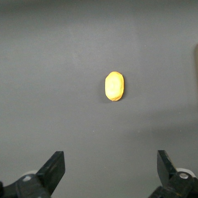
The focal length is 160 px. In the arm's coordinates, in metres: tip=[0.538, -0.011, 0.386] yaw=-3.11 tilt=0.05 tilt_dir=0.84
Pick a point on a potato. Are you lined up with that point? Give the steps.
Potato: at (114, 86)
Spot straight below the gripper: (122, 104)
Offset right in the picture ≈ -0.019 m
Offset up in the picture ≈ 0.068 m
Picture right, in the arm's axes = (cos(yaw), sin(yaw)) = (cos(-3.11), sin(-3.11)) = (-1.000, -0.032)
Picture up, in the arm's axes = (-sin(yaw), cos(yaw)) = (0.032, -1.000)
Move = offset right × picture right + offset up × picture up = -0.019 × (-1.000, -0.032) + 0.068 × (0.032, -1.000) = (0.021, -0.067) m
New position = tip + move = (0.538, -0.011) + (0.021, -0.067) = (0.559, -0.078) m
Distance to move = √(0.021² + (-0.067)²) = 0.070 m
Lined up (within 0.02 m)? 0.070 ≥ 0.02, so no
